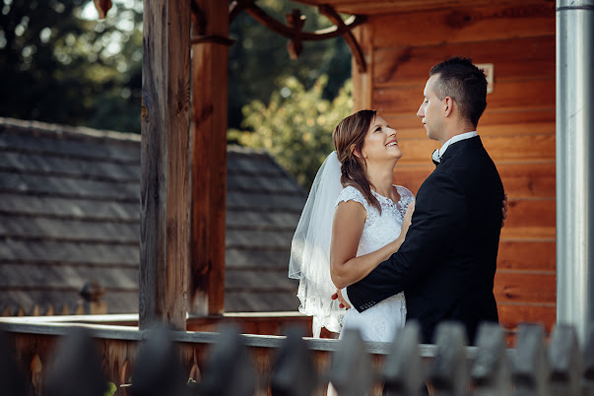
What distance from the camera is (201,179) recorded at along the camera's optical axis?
6823 mm

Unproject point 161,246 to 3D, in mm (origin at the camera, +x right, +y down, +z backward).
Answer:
(-677, 243, -4825)

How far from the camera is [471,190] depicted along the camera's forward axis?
12.9 feet

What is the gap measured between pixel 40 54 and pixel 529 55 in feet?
77.2

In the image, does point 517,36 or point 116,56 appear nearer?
point 517,36

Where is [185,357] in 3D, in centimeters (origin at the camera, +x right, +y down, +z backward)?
(-56, 79, -483)

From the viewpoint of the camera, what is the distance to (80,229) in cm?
1329

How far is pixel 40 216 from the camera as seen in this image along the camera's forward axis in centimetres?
1305

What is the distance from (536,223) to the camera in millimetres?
6999

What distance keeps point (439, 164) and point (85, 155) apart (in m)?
10.8

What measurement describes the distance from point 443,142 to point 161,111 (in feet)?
4.85

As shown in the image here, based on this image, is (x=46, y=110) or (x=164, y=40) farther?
(x=46, y=110)

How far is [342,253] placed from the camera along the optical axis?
4.41 metres

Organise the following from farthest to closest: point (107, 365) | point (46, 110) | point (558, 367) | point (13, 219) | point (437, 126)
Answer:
point (46, 110), point (13, 219), point (107, 365), point (437, 126), point (558, 367)

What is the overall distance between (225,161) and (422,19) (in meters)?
1.94

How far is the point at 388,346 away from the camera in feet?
13.0

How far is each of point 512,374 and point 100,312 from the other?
846cm

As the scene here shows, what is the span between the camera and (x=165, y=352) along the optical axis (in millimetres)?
1928

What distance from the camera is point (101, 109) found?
2812cm

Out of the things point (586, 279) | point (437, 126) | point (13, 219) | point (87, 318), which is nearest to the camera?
point (586, 279)

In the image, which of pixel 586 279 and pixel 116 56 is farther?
pixel 116 56

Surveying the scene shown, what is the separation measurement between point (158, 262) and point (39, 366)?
48.1 inches

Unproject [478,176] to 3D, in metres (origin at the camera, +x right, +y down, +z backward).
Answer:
(0.74, -0.09, -3.97)
